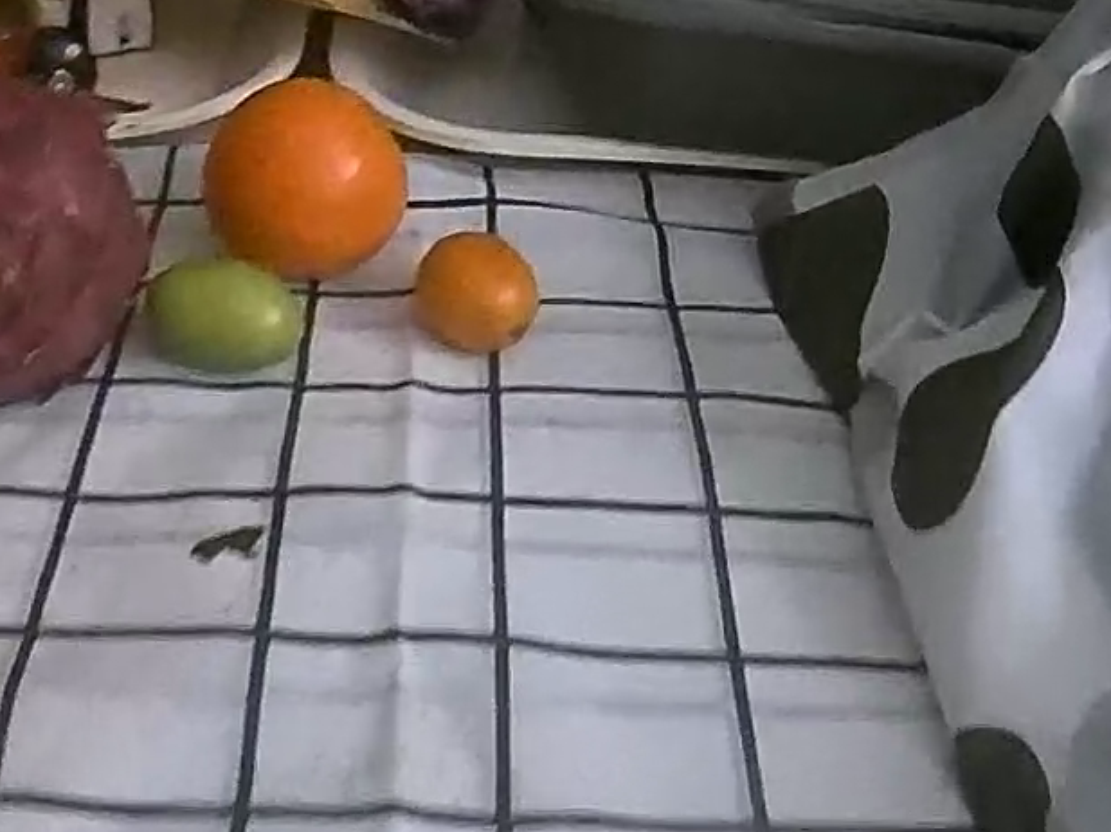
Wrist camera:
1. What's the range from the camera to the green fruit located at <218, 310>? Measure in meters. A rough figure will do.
Measured from the camera, the green fruit located at <218, 310> is 0.30 m away.
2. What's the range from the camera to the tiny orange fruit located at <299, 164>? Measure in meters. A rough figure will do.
Measured from the camera, the tiny orange fruit located at <299, 164> is 0.31 m away.
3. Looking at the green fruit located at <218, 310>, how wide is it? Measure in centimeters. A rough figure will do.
Measured across, the green fruit located at <218, 310> comes to 4 cm.
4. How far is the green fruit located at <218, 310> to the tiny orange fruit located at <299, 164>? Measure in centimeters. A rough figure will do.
The green fruit located at <218, 310> and the tiny orange fruit located at <299, 164> sit about 4 cm from each other.
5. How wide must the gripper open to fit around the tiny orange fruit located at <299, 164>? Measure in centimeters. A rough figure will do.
The tiny orange fruit located at <299, 164> is roughly 5 cm across.
